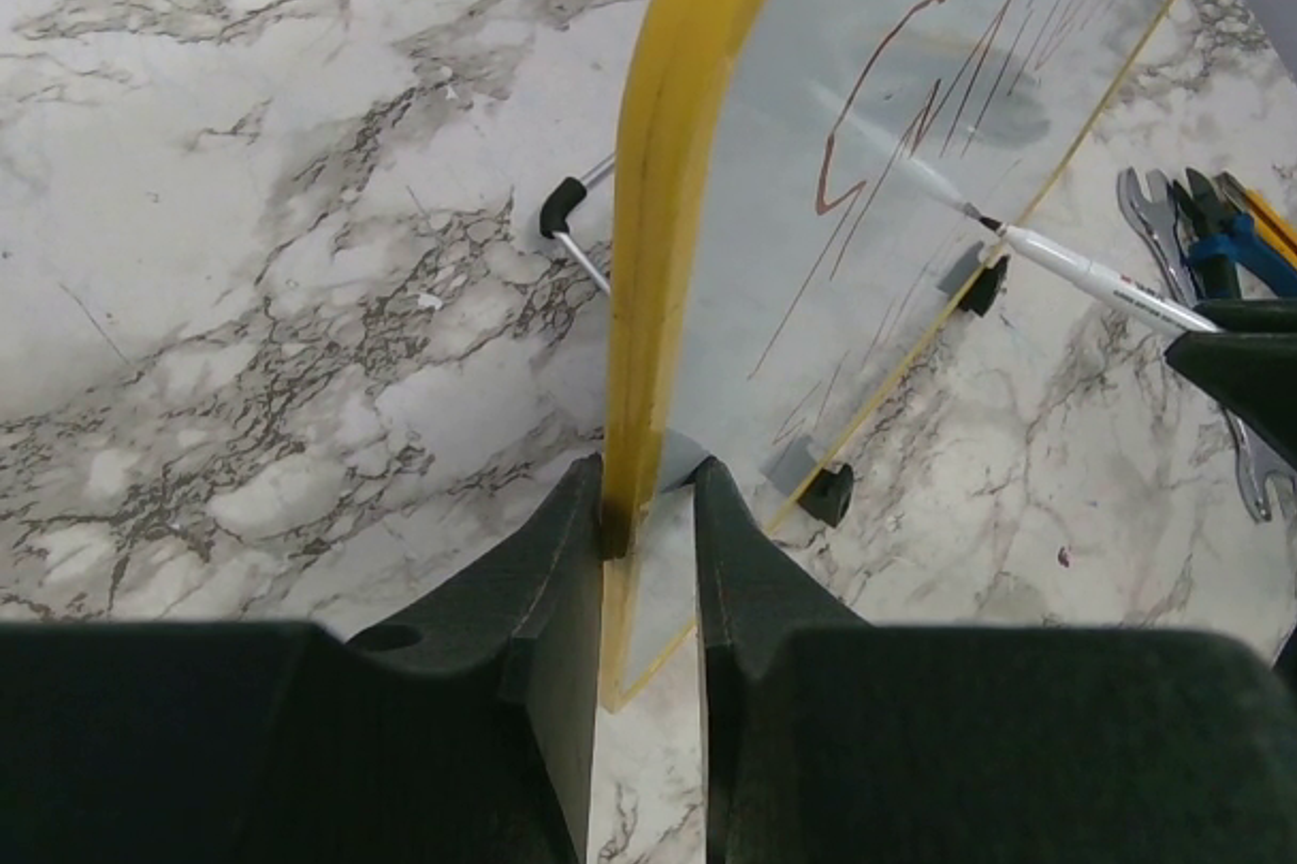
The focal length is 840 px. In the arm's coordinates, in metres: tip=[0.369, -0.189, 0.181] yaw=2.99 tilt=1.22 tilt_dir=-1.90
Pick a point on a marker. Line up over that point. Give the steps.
Marker: at (1112, 289)
Where the gripper would land: (651, 480)
Offset right in the picture: about 0.158 m
Offset up in the picture: about 0.073 m
Picture right, in the arm's axes = (cos(yaw), sin(yaw)) = (cos(2.99), sin(2.99)) = (-0.989, 0.151)
Picture up, in the arm's axes = (-sin(yaw), cos(yaw)) = (-0.151, -0.989)
Move = offset right * picture right + offset up * picture up = 0.158 * (-0.989, 0.151) + 0.073 * (-0.151, -0.989) = (-0.167, -0.048) m
Goal = tip + move = (0.369, -0.189) + (-0.167, -0.048) = (0.202, -0.237) m
Length of the move = sqrt((-0.167)^2 + (-0.048)^2) = 0.174 m
Lined up already (within 0.02 m)? 0.174 >= 0.02, so no
